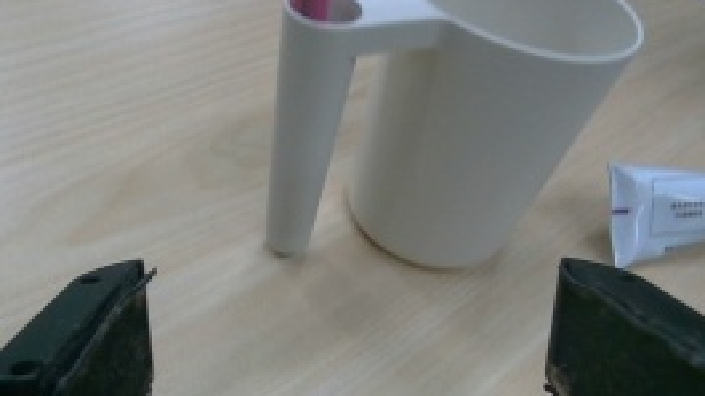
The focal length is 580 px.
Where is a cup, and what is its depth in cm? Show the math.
Position in the image: (498, 91)
Edge pixels: (276, 90), (589, 115)
Size in pixels = √((589 − 276)² + (115 − 90)²) = 314 px
Real size ≈ 9.7 cm
Depth = focal length × real size ÷ size in pixels = 580 × 9.7 ÷ 314 = 17.9 cm
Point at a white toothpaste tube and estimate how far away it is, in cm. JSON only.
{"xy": [677, 205], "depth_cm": 24.0}
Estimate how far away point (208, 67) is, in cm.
29.5
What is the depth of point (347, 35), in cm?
14.7
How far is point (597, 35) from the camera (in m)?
0.192
